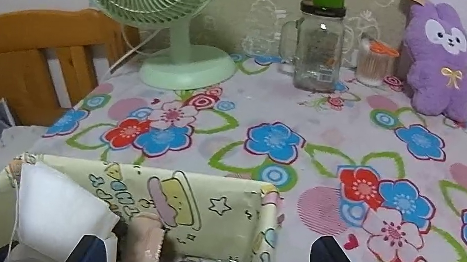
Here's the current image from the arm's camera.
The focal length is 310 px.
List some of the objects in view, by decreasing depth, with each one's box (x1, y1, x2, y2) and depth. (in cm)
small orange-lid jar: [356, 37, 399, 86]; 46.7 cm
glass mason jar: [280, 0, 353, 93]; 41.8 cm

